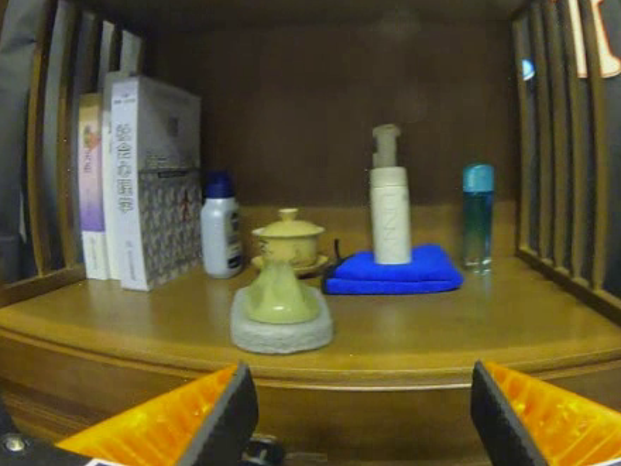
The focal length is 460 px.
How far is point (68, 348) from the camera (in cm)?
28.0
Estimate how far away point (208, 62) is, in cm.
73.4
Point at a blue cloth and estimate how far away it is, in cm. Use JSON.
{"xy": [428, 273], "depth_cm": 49.9}
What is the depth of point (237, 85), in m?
0.734
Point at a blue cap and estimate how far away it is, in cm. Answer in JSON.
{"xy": [479, 174], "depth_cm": 61.4}
